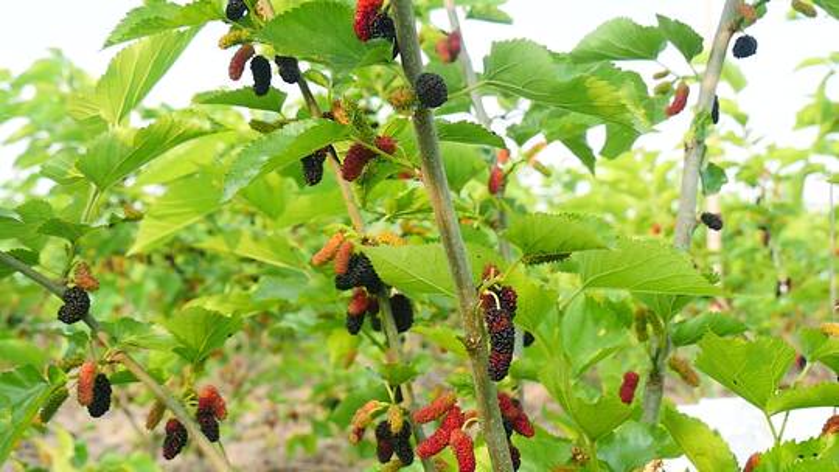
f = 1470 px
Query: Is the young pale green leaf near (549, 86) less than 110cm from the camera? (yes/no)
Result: yes
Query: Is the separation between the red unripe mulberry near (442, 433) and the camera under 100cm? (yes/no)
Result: yes
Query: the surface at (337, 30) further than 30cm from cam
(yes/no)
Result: yes
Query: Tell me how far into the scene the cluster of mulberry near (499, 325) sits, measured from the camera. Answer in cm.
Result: approx. 66.0cm
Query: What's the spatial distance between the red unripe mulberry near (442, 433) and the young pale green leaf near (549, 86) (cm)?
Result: approx. 17.7cm
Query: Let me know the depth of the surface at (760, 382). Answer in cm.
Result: approx. 78.9cm
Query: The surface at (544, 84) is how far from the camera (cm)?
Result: approx. 70.3cm
